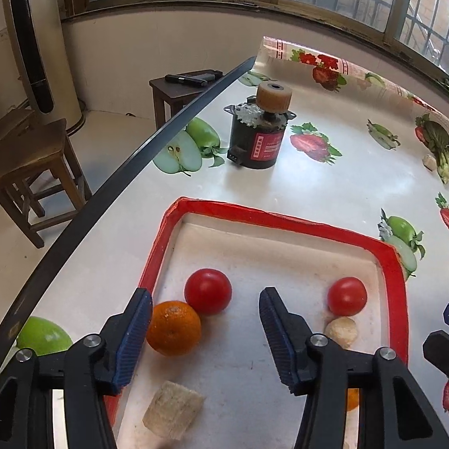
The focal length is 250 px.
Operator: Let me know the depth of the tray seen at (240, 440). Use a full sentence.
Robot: Looking through the camera, the tray seen at (240, 440) is about 11.8 cm away.
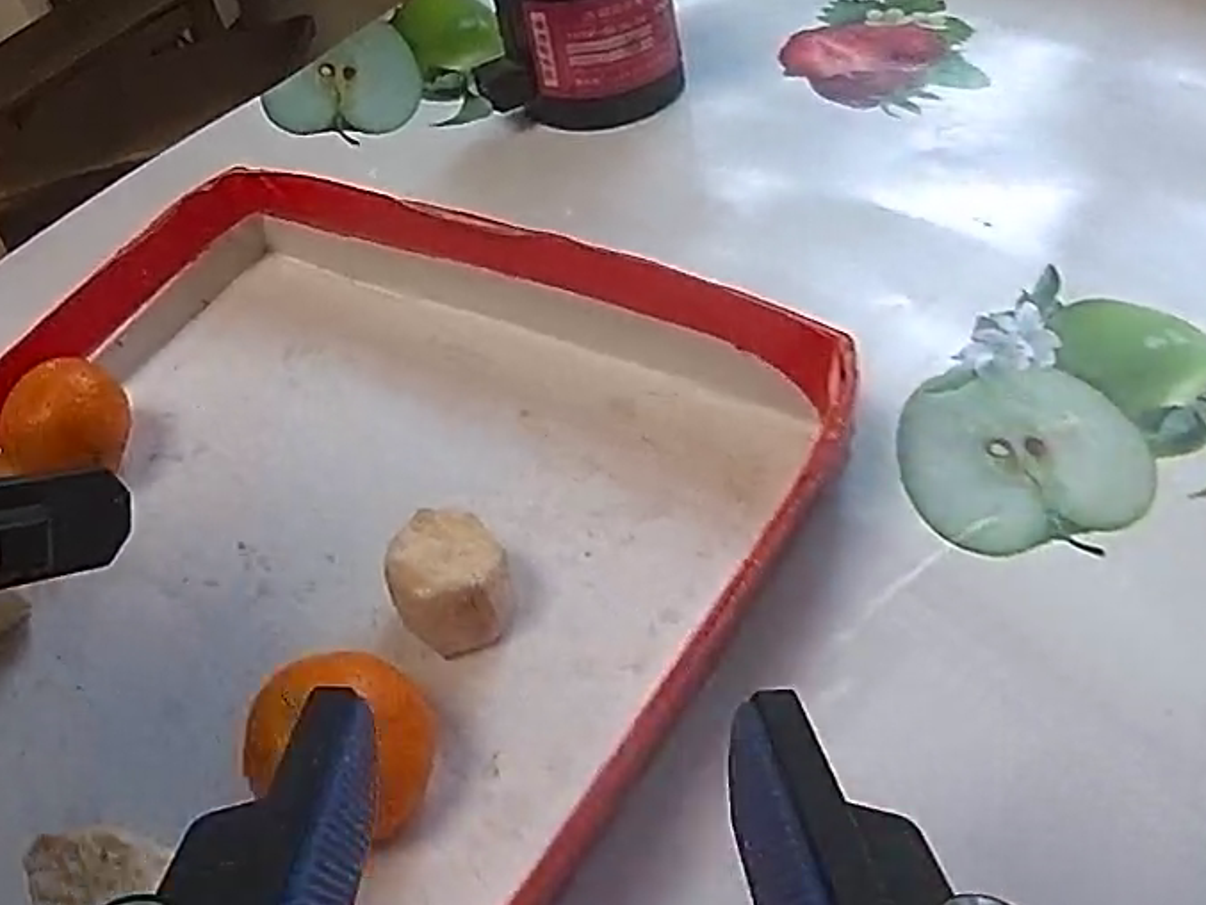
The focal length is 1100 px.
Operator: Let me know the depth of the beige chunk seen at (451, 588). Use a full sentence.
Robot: Looking through the camera, the beige chunk seen at (451, 588) is about 20.8 cm away.
